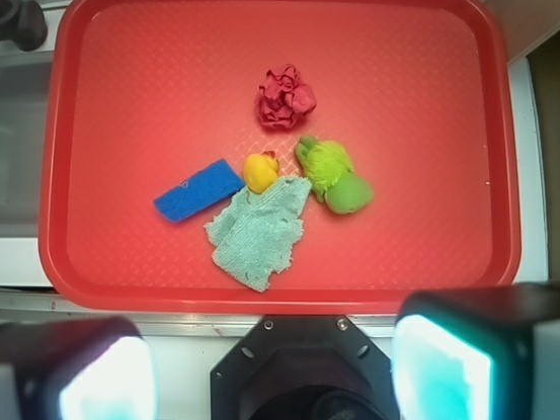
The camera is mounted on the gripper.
What's the range from the camera to the green plush toy at 334,176?
(a) 115 millimetres
(b) 172 millimetres
(c) 256 millimetres
(d) 77 millimetres
(c)
Give me the range from the camera to the red tray at 423,178.
(a) 296 millimetres
(b) 141 millimetres
(c) 620 millimetres
(a)
Camera distance of the dark red fabric rose at 285,96?
(a) 167 millimetres
(b) 265 millimetres
(b)
Compared with the blue cloth at 258,231, is pixel 152,13 farther from the camera?
(a) Yes
(b) No
(a)
